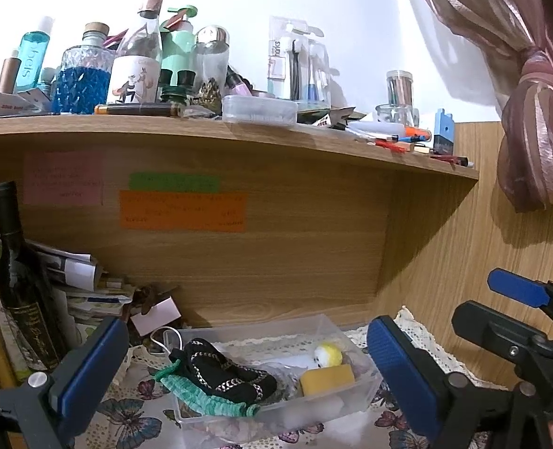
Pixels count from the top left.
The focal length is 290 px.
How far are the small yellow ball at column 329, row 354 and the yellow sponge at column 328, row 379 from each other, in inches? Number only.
2.6
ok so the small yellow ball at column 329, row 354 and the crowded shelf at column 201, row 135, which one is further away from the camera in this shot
small yellow ball
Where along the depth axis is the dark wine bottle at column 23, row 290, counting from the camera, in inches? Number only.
8.3
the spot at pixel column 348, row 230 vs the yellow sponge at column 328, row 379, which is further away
spot at pixel column 348, row 230
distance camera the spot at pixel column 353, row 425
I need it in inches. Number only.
12.0
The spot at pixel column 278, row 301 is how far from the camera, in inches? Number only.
21.4
